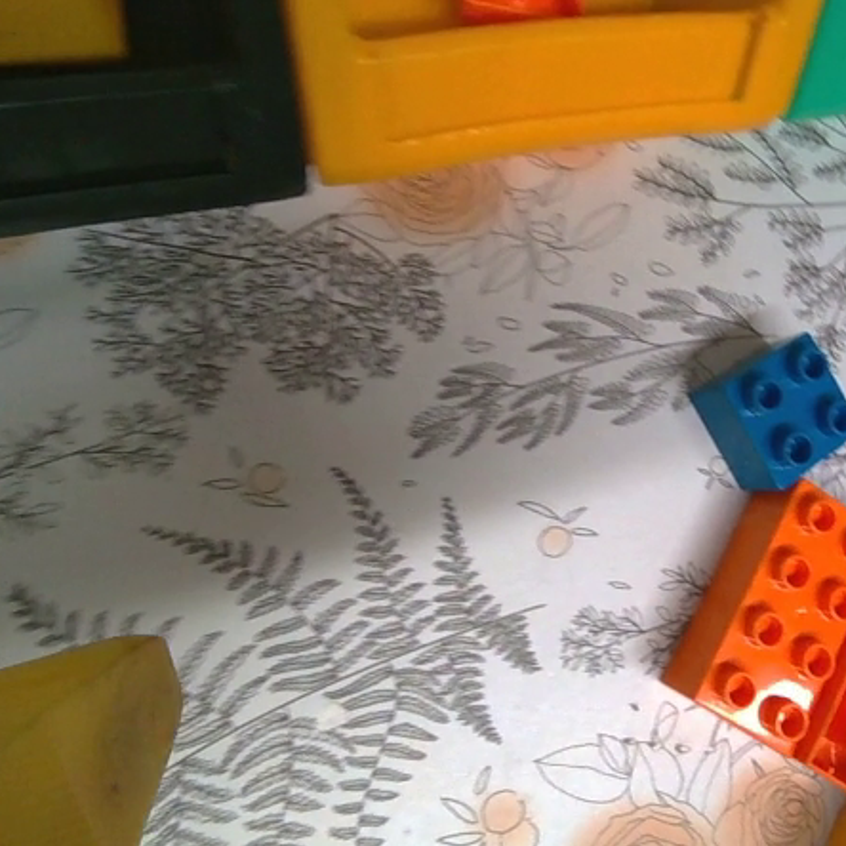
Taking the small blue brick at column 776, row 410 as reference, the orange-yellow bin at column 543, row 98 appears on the left side in the photo.
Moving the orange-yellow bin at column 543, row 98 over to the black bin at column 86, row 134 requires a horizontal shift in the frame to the left.
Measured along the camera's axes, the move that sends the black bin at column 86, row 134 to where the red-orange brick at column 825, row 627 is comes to 15.9 cm to the right, 10.9 cm down and 5.3 cm forward.
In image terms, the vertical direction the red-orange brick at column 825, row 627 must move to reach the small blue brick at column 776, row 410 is up.
